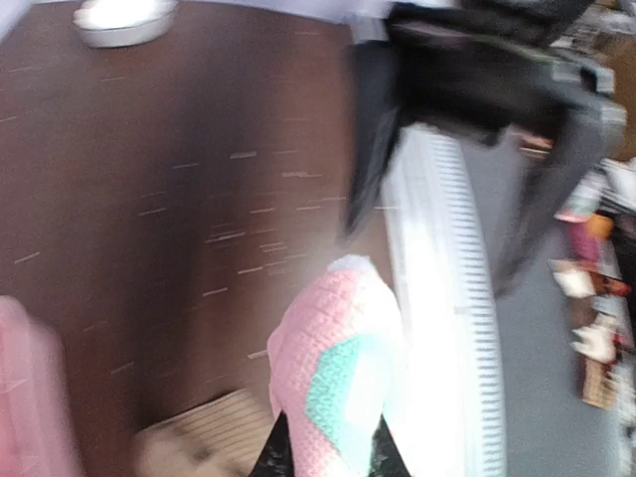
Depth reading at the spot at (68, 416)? 0.215 metres
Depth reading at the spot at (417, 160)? 0.455 metres
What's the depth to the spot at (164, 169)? 0.334 metres
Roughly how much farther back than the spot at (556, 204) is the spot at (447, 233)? 0.320 metres
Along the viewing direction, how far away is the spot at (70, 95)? 0.325 metres
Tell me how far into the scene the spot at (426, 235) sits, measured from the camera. 0.410 metres
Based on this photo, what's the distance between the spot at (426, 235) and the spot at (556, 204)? 0.313 metres
